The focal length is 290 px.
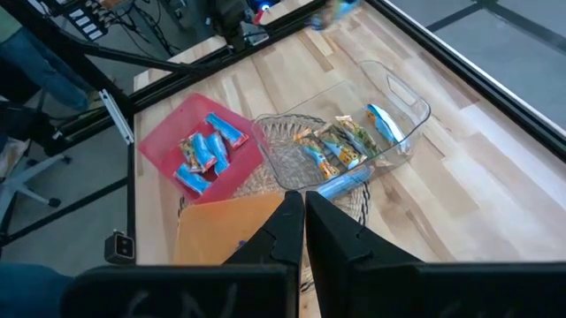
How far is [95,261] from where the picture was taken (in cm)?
161.8

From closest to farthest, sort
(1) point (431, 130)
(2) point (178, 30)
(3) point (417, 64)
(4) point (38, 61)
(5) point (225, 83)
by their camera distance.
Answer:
(1) point (431, 130), (3) point (417, 64), (5) point (225, 83), (4) point (38, 61), (2) point (178, 30)

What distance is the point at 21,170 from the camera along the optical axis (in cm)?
211.6

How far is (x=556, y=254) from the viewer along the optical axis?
0.365 m

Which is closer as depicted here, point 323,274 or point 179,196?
point 323,274

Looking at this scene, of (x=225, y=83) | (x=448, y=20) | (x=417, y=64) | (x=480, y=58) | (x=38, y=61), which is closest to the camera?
(x=417, y=64)

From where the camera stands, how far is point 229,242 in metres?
0.510

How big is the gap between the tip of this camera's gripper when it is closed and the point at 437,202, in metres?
0.411

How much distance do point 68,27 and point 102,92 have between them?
3.913ft

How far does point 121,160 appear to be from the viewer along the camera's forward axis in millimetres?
2041

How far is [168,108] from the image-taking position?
78.7 centimetres

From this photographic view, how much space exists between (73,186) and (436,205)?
2.355m

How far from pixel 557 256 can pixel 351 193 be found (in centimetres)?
27.3

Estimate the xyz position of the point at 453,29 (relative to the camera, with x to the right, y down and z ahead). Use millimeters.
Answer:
(1075, -800, 1783)

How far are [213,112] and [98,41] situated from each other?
4.900ft

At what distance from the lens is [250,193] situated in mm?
551

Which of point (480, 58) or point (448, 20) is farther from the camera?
point (448, 20)

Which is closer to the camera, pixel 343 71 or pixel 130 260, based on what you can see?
pixel 130 260

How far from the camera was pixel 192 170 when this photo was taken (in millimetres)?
590

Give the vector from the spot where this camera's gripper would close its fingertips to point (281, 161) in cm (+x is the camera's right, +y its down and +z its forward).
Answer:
(-1.0, -1.1, 46.1)

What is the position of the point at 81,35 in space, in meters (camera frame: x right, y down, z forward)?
(-1.111, -0.677, 1.586)

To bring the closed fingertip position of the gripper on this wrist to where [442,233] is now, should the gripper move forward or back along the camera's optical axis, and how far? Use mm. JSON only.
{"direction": "forward", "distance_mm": 310}

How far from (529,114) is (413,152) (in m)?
0.186

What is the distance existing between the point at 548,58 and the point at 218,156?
5.977 ft

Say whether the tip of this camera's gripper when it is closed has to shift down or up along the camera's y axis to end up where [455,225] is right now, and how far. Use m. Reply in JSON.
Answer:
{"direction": "down", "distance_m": 0.082}

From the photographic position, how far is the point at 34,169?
2097 millimetres

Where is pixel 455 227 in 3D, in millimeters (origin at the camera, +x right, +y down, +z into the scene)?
(255, 103, 418)
